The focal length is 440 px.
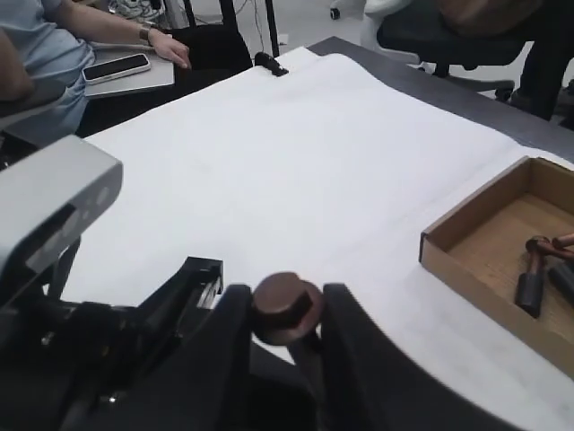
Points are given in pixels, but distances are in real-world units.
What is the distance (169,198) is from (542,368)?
1.242 feet

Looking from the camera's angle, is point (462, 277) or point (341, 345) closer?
point (341, 345)

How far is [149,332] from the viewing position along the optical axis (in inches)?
6.70

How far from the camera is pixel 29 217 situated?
12.2cm

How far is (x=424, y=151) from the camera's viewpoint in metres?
0.507

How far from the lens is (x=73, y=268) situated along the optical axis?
0.433 metres

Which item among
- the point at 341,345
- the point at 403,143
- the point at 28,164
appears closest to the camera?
the point at 341,345

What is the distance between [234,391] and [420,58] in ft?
4.940

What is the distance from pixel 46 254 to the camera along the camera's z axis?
13.7cm

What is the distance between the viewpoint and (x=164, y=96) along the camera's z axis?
1.013 metres

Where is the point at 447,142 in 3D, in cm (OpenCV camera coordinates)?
(18.7, -6.2, 51.4)

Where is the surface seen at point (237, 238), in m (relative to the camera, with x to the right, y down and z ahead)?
(-0.050, 0.043, 0.438)

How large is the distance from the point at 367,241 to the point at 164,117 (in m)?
0.364

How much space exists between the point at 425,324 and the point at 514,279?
0.087 m

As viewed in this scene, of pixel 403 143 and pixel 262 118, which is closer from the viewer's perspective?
pixel 403 143

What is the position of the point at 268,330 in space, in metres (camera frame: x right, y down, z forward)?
(-0.005, 0.033, 0.107)

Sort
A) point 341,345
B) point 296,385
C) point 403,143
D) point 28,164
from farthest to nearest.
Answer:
point 403,143, point 296,385, point 28,164, point 341,345

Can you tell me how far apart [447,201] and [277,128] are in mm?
237

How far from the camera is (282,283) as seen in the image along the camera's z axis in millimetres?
112

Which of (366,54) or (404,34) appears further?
(404,34)

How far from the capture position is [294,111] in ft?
1.975

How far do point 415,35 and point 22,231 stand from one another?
4.835ft

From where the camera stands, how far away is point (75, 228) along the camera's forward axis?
144mm
